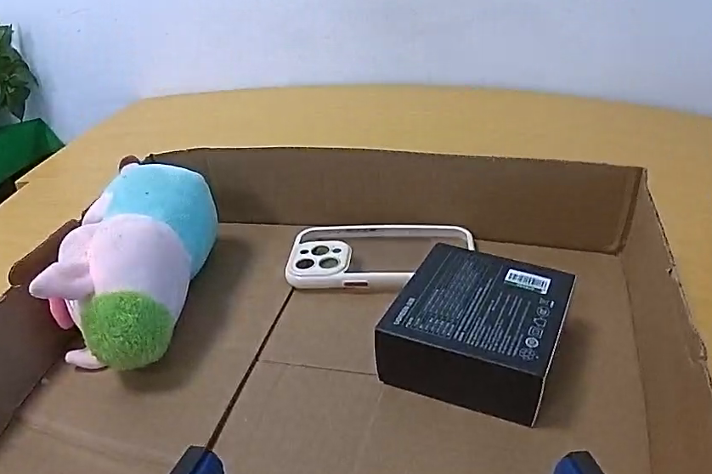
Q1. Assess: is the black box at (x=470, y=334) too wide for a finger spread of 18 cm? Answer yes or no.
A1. no

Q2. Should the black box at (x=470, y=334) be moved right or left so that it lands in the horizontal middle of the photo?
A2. left

